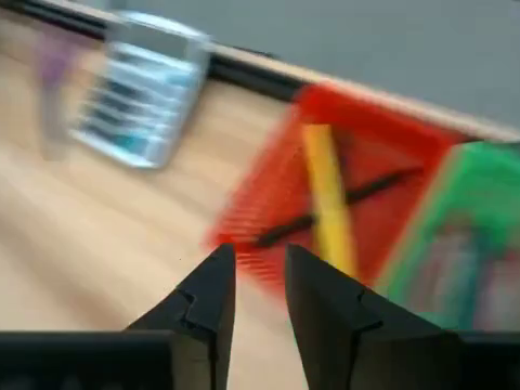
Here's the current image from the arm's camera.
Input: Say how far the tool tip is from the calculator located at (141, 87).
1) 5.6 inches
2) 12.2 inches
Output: 2
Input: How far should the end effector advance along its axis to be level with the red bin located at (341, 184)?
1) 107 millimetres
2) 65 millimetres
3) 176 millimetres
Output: 3
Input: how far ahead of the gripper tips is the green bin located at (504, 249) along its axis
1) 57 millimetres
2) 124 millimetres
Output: 2
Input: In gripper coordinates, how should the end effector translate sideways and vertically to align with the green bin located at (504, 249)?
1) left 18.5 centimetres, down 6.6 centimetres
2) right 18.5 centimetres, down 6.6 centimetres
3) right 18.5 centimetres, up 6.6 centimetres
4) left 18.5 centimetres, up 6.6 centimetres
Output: 2
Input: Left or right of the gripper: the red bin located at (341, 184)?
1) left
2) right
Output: 2
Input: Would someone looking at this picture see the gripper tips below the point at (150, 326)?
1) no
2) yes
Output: 1
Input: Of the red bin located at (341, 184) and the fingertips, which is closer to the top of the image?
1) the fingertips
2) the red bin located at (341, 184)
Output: 2
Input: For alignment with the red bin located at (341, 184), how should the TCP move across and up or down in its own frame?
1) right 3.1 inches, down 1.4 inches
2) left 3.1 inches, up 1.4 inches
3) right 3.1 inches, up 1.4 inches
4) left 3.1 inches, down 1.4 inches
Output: 1
